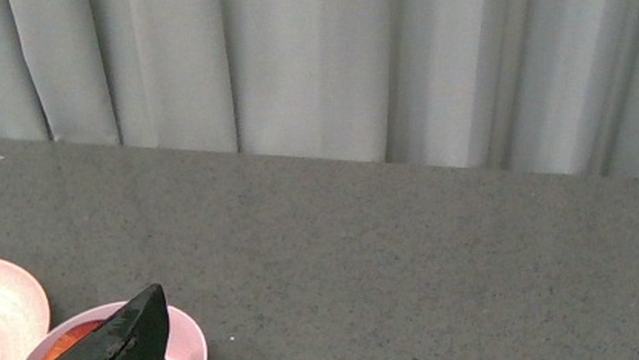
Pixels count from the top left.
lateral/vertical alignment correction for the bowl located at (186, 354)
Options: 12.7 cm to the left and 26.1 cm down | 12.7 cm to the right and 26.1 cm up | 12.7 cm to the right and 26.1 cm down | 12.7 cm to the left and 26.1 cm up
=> 12.7 cm to the left and 26.1 cm down
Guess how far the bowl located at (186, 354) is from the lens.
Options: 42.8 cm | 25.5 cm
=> 42.8 cm
